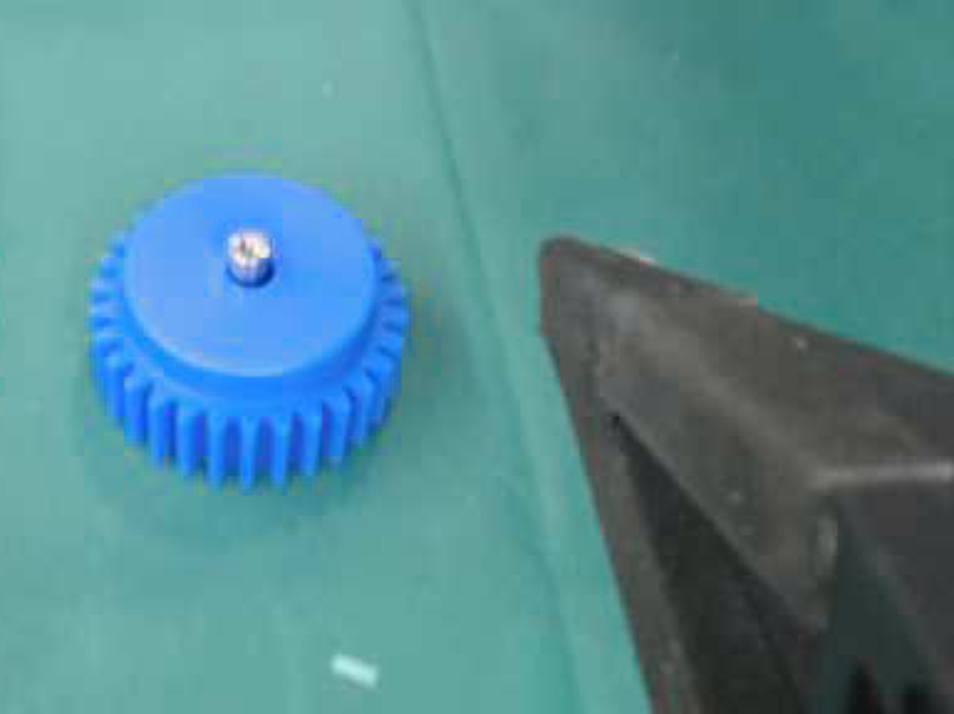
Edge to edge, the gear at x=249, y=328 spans 3.5 inches.
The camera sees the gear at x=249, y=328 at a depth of 17.0 inches.
